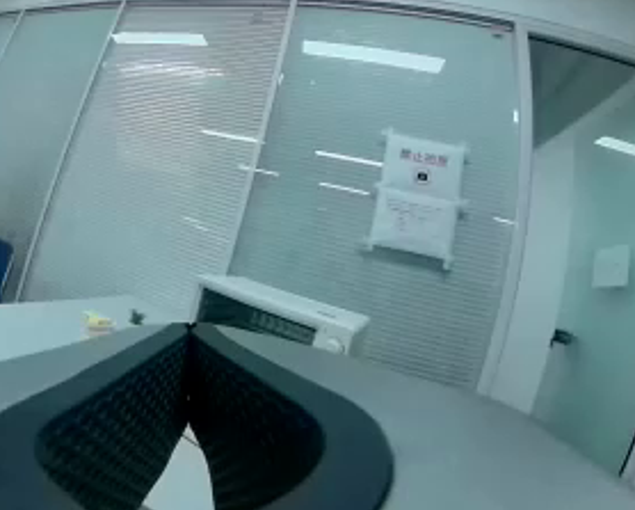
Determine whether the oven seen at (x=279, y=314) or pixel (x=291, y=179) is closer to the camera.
oven seen at (x=279, y=314)
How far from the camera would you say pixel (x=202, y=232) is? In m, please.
1.42
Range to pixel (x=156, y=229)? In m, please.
1.43
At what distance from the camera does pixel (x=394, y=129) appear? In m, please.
1.40
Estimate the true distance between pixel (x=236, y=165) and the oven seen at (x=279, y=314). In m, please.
0.84
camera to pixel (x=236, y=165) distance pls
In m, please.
1.42
